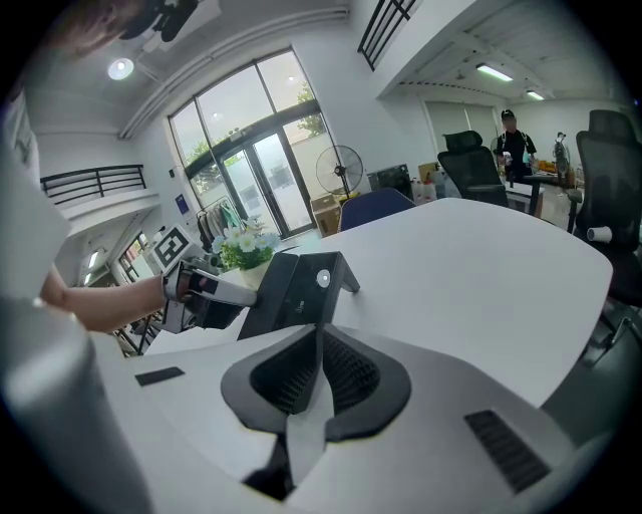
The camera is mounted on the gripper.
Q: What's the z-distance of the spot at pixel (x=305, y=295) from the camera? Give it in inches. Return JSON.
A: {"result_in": 7.1}
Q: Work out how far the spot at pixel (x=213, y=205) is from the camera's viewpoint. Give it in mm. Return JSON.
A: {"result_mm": 3206}
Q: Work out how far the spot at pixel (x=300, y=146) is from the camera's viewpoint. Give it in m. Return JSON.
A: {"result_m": 2.905}
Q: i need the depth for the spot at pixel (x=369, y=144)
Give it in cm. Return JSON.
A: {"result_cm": 270.7}
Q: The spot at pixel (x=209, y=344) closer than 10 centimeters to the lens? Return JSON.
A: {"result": false}
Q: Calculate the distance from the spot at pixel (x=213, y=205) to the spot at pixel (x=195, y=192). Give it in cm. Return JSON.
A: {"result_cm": 66.2}
